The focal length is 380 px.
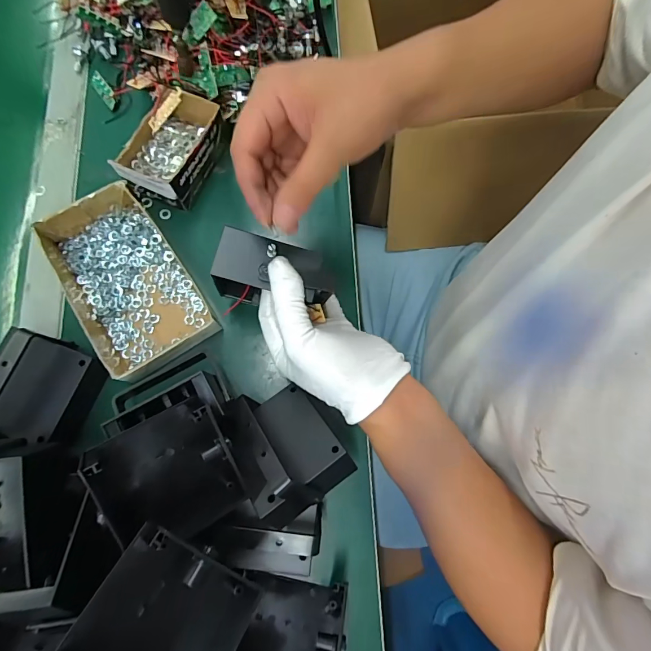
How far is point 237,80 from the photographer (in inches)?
15.50

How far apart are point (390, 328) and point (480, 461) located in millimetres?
259

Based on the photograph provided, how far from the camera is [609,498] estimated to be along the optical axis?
18.4 cm

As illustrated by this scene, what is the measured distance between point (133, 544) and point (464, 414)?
11.09 inches

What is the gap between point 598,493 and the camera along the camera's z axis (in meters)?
0.19

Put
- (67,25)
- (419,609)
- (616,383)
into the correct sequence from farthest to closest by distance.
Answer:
(419,609) > (67,25) > (616,383)

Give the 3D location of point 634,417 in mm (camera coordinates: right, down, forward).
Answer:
(140, 41, 171)

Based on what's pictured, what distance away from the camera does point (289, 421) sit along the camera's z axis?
325 mm

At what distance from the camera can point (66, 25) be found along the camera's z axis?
17.87 inches

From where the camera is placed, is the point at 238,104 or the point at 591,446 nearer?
the point at 591,446

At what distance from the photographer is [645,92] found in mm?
249

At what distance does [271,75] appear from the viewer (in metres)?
0.23

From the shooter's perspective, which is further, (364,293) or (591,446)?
(364,293)

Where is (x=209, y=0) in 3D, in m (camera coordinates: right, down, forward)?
(-0.120, -0.336, 0.392)

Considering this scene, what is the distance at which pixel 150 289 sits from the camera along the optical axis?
1.274ft

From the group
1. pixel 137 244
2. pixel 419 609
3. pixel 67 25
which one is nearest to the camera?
pixel 137 244

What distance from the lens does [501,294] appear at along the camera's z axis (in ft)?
0.99

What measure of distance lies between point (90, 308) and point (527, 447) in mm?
400

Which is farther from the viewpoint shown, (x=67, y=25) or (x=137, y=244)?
(x=67, y=25)

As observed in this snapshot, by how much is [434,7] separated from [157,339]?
2.213 ft

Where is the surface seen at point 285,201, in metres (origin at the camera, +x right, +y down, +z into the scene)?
(-0.027, -0.083, 0.253)

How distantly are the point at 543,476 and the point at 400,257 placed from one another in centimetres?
39.4

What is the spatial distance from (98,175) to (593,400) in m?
0.49
